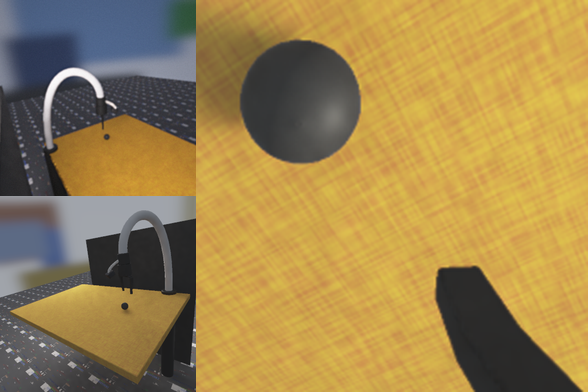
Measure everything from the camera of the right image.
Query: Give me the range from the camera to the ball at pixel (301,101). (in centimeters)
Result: 16.1 centimeters
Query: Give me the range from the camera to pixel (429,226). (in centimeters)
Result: 23.1 centimeters
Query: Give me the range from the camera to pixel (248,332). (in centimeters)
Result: 24.7 centimeters
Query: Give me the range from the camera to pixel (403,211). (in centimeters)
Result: 22.7 centimeters
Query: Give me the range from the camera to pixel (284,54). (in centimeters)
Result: 16.5 centimeters
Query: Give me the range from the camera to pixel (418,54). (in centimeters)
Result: 19.9 centimeters
